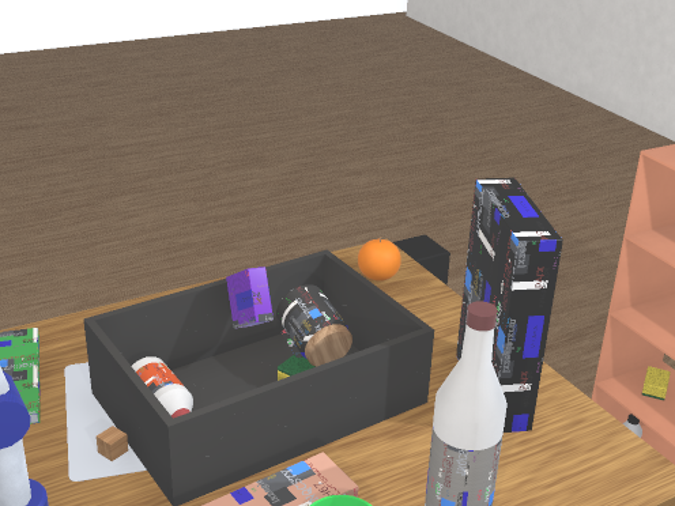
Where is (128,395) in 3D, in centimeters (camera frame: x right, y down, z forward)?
(-25.3, 17.3, 114.5)

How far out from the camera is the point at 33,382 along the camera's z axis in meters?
1.283

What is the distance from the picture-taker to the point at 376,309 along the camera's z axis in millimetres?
1325

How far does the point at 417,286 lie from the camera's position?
1.574 metres

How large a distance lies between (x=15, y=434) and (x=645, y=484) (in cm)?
74.7

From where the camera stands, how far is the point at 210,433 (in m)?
1.085

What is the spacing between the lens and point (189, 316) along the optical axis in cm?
131.6

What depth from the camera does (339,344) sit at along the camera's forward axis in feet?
4.218

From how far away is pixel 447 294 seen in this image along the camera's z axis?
5.095 feet

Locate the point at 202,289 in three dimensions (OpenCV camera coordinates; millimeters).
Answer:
(-188, 50, 1309)

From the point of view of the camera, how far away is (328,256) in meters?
1.405

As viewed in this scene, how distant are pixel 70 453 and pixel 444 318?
0.607 metres
